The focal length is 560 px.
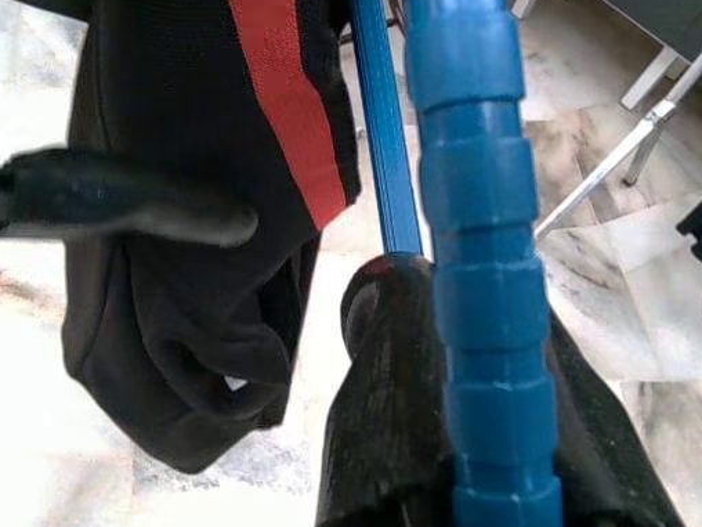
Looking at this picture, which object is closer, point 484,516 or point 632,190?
point 484,516

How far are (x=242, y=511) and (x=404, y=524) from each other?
2.481 feet

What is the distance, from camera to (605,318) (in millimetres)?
1034

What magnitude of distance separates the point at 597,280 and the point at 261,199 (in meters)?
1.05

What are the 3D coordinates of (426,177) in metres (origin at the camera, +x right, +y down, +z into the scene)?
(0.008, -0.009, 0.061)

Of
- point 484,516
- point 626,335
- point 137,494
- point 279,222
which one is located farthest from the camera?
point 626,335

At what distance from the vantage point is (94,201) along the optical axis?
0.396ft

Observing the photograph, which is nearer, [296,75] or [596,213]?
[296,75]

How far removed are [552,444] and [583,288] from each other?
3.563ft

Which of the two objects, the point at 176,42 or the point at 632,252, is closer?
the point at 176,42

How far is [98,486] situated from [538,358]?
0.80 meters

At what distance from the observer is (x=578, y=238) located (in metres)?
1.13

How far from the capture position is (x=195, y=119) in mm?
132

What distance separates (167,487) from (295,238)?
2.226 ft

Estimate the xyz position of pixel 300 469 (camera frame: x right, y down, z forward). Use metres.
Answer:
(-0.071, 0.290, 0.783)

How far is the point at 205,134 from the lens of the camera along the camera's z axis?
0.449 ft

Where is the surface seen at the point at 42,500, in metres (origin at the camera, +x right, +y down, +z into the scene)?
(-0.390, 0.299, 0.700)

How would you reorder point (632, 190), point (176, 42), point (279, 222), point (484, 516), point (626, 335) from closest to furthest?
point (484, 516) → point (176, 42) → point (279, 222) → point (626, 335) → point (632, 190)

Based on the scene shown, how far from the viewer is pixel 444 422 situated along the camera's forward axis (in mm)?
67

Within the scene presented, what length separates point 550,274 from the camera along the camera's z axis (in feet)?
3.48

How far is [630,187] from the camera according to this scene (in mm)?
1247

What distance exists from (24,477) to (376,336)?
31.71 inches

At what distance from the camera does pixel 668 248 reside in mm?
1168
